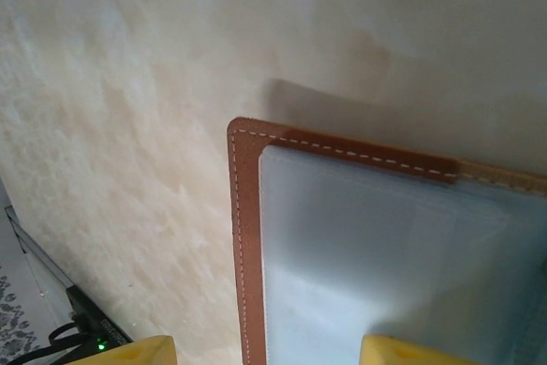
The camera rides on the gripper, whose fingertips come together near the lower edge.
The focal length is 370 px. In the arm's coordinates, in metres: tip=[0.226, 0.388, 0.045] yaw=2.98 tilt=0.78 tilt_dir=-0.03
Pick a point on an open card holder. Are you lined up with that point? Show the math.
Open card holder: at (248, 266)
Where the gripper would land, going straight down: (311, 315)
Gap right in the picture ≈ -0.026 m
Gap up in the picture ≈ 0.003 m
Picture right, in the arm's axes = (cos(yaw), sin(yaw)) = (cos(2.98), sin(2.98)) = (-0.987, 0.161)
Picture up, in the arm's axes = (-sin(yaw), cos(yaw)) = (-0.161, -0.987)
Move = gap right · picture right + gap up · picture up = -0.026 · (-0.987, 0.161) + 0.003 · (-0.161, -0.987) = (0.025, -0.007) m
New position = tip + move = (0.226, 0.388) + (0.025, -0.007) = (0.251, 0.381) m
Length of the move = √(0.025² + (-0.007)²) = 0.026 m
Lined up (within 0.02 m)? 0.026 ≥ 0.02, so no
